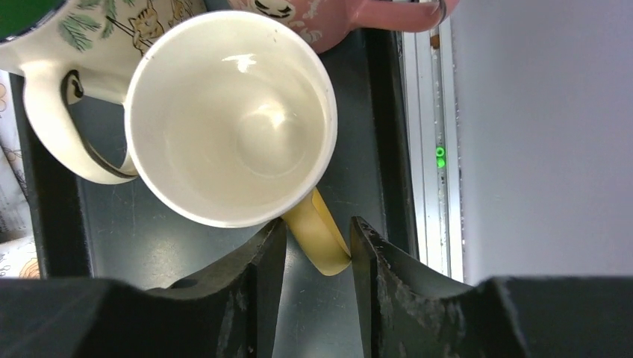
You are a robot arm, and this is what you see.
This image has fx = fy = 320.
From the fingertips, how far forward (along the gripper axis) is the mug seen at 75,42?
4.2 centimeters
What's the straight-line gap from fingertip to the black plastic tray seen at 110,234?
16.6 centimeters
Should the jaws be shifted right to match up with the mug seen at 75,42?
no
